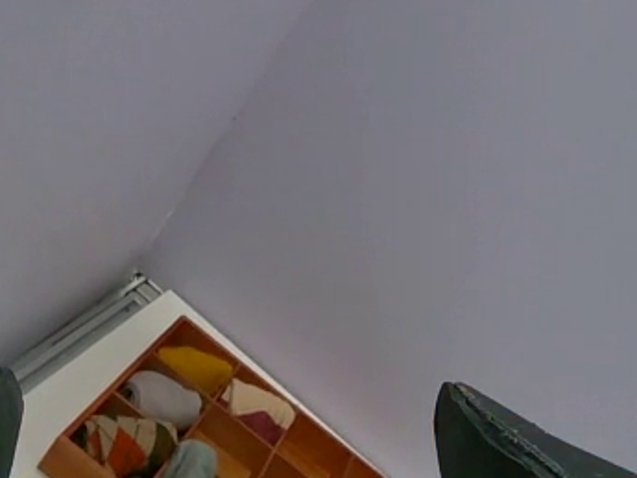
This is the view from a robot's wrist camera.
- Point [595, 120] vs point [292, 351], which is nearer the lens? Reply in plain English.
- Pretty sure it's point [595, 120].
- Point [0, 301] vs point [300, 207], which is nearer the lens? Reply in plain English.
- Pretty sure it's point [0, 301].
- Point [514, 17] is how far from the camera? Reply in plain English.
- It's 71.9 cm away.
- Estimate, in the real 3D scene, the distance from point [300, 207] to point [292, 351]. Reply in plain English.
- It's about 18.8 cm.
- What's the distance to point [377, 174] from the camera position? Reply in plain English.
- About 80.5 cm from the camera.
- Let me know the depth of point [174, 346]. Reply in plain English.
- 81.5 cm, roughly.
